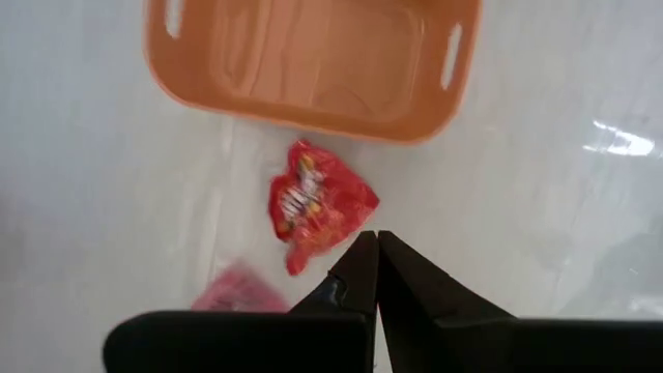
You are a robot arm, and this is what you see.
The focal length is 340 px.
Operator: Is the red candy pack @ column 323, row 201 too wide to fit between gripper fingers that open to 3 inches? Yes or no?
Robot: no
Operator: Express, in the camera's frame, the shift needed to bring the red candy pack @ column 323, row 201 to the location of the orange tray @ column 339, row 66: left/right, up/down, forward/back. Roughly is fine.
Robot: 0 inches right, then 3 inches up, then 0 inches forward
